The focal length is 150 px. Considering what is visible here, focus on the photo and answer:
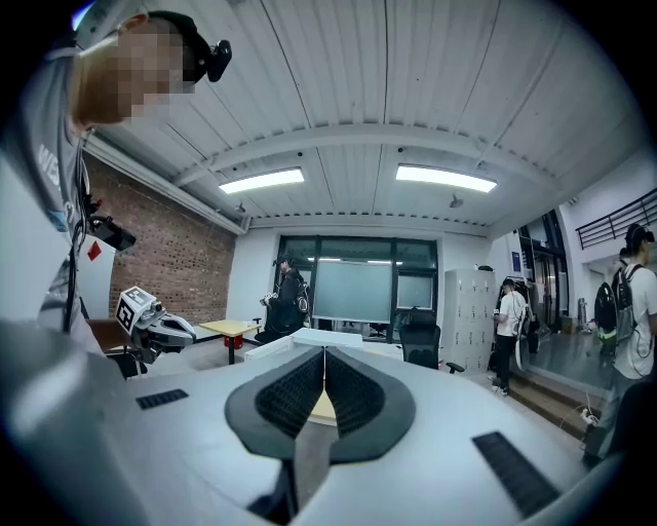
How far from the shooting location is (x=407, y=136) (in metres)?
1.077

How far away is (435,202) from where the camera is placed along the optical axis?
2.262 meters

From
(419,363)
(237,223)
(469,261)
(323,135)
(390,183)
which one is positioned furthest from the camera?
(237,223)

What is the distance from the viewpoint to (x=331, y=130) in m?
1.231

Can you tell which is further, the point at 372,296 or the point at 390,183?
the point at 372,296

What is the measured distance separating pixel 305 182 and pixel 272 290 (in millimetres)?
2395

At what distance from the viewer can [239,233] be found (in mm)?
3481

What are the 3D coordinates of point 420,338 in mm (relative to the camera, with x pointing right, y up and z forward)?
(1101, -781, 1573)

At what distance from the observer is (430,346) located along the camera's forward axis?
1519 mm

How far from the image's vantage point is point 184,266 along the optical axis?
233.2 cm

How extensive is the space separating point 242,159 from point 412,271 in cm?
356.7

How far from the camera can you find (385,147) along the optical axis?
1.437m

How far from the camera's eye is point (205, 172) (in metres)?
1.622

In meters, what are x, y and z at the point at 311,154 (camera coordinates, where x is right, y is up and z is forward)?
(-0.180, 1.468, 1.682)

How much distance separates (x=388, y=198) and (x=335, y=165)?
1128mm

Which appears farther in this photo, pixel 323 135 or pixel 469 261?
pixel 469 261

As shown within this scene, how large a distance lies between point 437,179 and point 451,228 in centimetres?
197.6

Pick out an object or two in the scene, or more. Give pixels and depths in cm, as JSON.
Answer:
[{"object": "microwave", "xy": [308, 339], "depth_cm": 91.6}]
